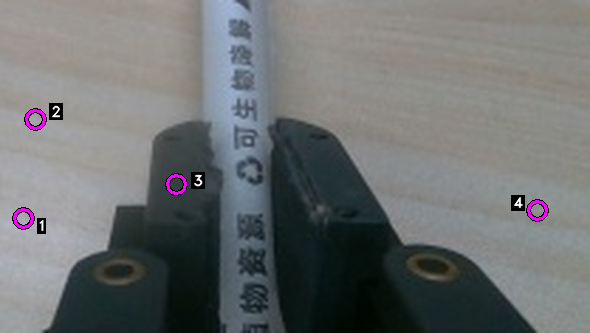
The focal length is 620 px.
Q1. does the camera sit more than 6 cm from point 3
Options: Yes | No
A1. Yes

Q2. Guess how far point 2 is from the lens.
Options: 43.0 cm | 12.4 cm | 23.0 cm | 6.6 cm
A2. 12.4 cm

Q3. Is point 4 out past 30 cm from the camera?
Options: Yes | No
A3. No

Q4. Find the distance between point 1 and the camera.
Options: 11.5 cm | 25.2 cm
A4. 11.5 cm

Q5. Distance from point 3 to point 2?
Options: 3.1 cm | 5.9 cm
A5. 5.9 cm

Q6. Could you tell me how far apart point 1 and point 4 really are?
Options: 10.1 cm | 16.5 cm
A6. 10.1 cm

